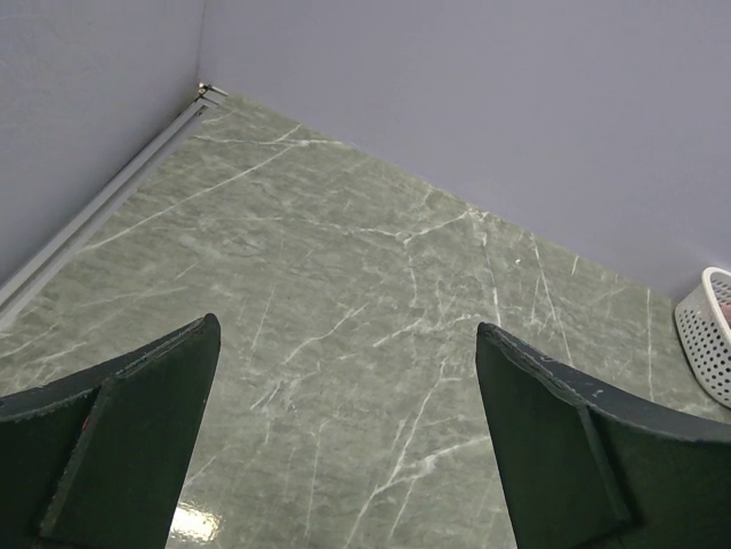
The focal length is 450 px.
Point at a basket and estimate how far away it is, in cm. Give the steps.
Location: (704, 331)
Edge pixels: (703, 272), (703, 387)
Span in pixels = 387 − 272 = 115 px
True span ≈ 17.8 cm
Depth = focal length × true span / span in pixels = 450 × 17.8 / 115 = 69.7 cm
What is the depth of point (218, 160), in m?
0.579
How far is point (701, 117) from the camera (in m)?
0.579
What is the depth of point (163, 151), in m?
0.557
